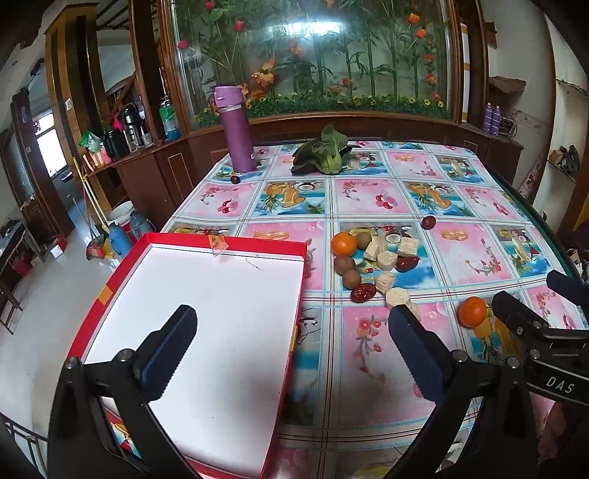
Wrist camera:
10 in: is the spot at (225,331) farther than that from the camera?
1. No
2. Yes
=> 1
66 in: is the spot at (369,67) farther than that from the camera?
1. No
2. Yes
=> 1
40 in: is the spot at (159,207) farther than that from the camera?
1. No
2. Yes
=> 2
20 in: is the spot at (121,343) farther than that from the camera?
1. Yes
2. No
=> 2
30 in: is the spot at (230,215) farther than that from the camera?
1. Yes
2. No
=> 2
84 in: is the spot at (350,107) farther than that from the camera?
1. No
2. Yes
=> 1
